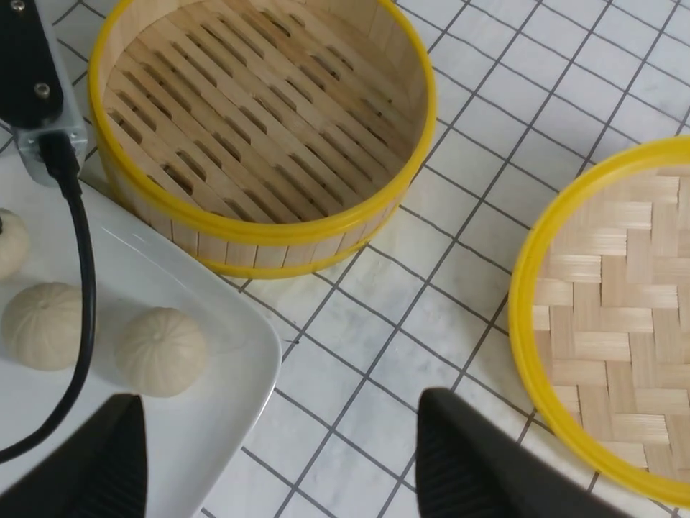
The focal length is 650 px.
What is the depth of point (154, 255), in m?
0.41
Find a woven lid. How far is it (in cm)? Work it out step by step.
Pixel: (606, 301)
Opposite edges: (603, 162), (603, 474)
Size in pixels = 474 - 162 = 312 px
Real size ≈ 18.4 cm
Distance from the camera = focal length · real size / size in pixels = 650 · 18.4 / 312 = 38.3 cm
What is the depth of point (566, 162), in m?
0.48
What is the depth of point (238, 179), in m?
0.43
